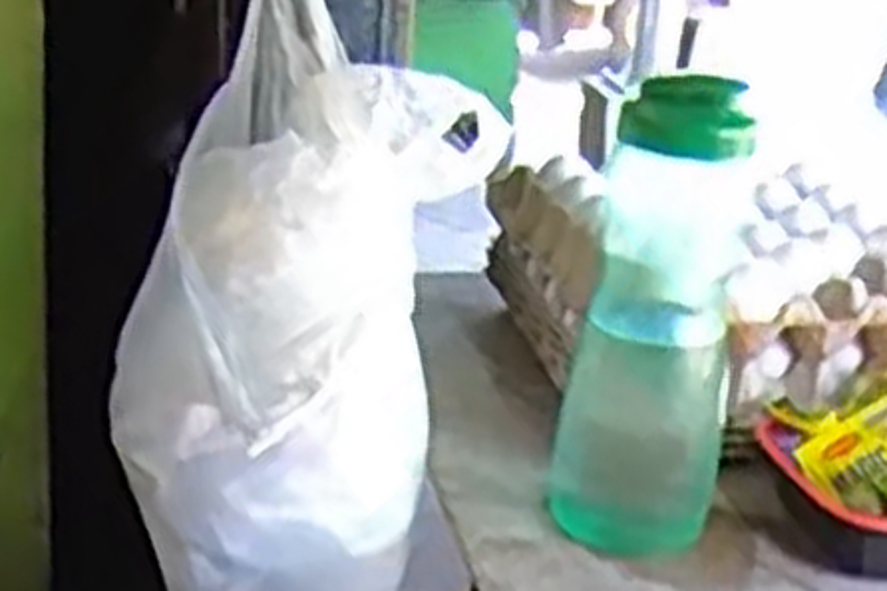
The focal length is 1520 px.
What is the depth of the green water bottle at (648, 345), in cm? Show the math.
Edge pixels: (703, 73), (621, 558)
Real size ~ 26.7 cm
Apparent size = sqrt((703 - 621)**2 + (558 - 73)**2) = 492 px
Distance = focal length * real size / apparent size = 1520 * 26.7 / 492 = 82.5 cm
